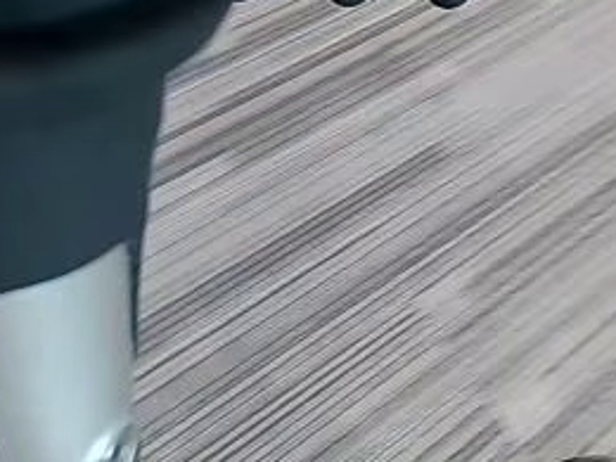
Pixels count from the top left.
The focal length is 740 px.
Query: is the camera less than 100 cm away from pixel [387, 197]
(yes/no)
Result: Yes.
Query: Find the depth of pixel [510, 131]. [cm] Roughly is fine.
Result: The depth is 65 cm.
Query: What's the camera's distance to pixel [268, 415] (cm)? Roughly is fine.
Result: Pixel [268, 415] sits about 55 cm away.
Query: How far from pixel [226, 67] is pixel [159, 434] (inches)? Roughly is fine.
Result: approx 13 in
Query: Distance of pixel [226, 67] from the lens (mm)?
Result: Maybe 678 mm.
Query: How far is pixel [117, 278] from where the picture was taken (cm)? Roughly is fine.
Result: Its depth is about 7 cm.
